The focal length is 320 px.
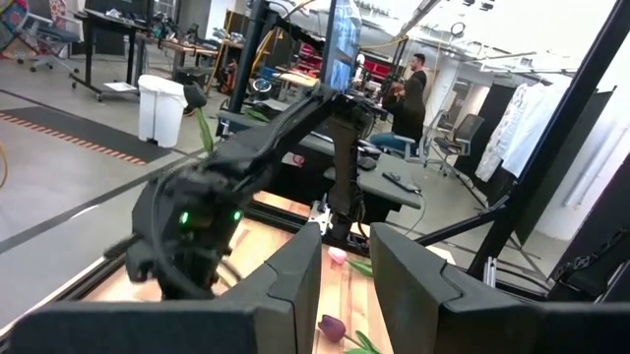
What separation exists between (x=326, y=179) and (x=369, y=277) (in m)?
0.46

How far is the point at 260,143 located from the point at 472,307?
0.39 metres

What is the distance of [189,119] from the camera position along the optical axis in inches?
160.24

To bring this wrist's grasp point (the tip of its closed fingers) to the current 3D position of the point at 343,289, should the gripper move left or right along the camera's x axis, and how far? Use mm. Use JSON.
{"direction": "right", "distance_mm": 42}

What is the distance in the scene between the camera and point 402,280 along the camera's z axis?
7.7 cm

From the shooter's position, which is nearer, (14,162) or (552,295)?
(552,295)

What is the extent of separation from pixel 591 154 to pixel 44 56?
689.2 centimetres

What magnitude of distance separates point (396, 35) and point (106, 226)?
480.1cm

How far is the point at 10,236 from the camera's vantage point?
1.60 meters

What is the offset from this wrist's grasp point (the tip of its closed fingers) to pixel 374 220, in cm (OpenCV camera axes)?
(19.5, 12.9, 104.5)

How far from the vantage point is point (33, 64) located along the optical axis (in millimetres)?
4193

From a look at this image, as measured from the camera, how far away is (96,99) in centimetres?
373.1

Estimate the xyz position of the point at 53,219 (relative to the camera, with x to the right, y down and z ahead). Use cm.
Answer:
(-149.7, 22.6, 178.6)

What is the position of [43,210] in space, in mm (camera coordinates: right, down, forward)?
(-1590, 180, 1829)

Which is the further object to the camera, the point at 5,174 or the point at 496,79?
the point at 496,79

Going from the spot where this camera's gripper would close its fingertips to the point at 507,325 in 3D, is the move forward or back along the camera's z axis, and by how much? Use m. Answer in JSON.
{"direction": "back", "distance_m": 0.068}

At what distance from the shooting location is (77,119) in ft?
10.17

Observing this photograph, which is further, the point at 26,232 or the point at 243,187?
the point at 26,232

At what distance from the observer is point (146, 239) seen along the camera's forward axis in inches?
13.86

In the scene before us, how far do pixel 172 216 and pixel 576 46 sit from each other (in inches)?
201.28

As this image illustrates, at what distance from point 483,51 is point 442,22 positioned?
2.560ft

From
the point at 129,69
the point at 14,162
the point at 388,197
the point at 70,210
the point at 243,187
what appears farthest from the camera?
the point at 129,69

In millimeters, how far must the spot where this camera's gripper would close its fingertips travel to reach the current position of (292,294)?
52

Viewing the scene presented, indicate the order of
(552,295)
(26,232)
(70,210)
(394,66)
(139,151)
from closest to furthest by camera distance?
(552,295) < (26,232) < (70,210) < (139,151) < (394,66)

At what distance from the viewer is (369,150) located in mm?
1412

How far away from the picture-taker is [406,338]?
0.248 ft

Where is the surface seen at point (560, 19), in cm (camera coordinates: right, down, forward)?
(308.4, -204.5, 400.8)
